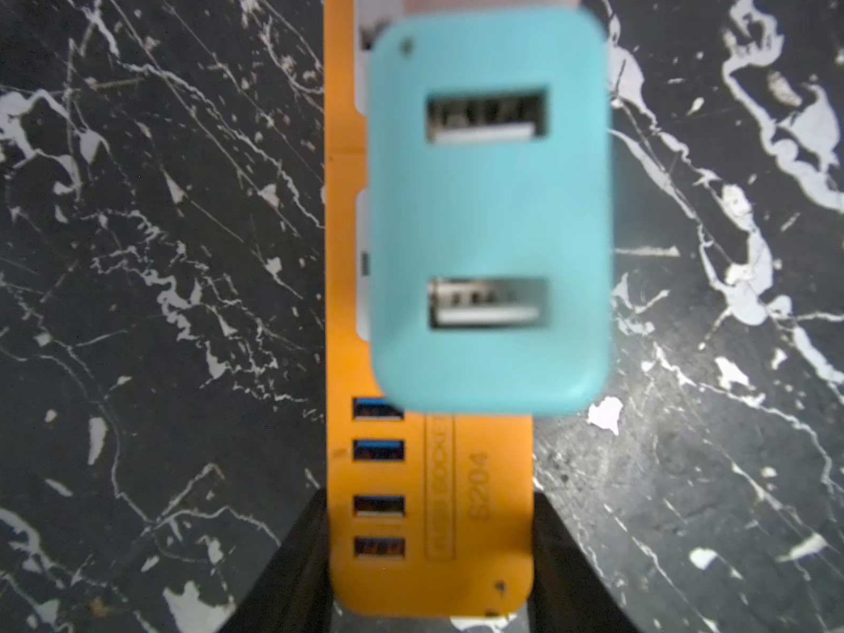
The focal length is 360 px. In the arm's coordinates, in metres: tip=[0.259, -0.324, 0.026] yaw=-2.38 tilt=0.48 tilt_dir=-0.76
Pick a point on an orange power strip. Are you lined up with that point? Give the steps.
Orange power strip: at (487, 530)
Where the gripper would land: (434, 515)
Gap right in the picture ≈ 0.012 m
Gap up in the picture ≈ 0.005 m, after correcting for the viewing angle (in raw pixels, the point is below the landing spot)
Picture right, in the arm's axes = (cos(yaw), sin(yaw)) = (cos(-2.38), sin(-2.38)) = (-0.724, -0.690)
Picture up, in the arm's axes = (-sin(yaw), cos(yaw)) = (0.690, -0.724)
Move = gap right · picture right + gap up · picture up = 0.012 · (-0.724, -0.690) + 0.005 · (0.690, -0.724) = (-0.005, -0.012) m
New position = tip + move = (0.259, -0.324) + (-0.005, -0.012) = (0.254, -0.336) m
Length of the move = √((-0.005)² + (-0.012)²) = 0.013 m
Lined up (within 0.02 m)? 0.013 < 0.02, so yes
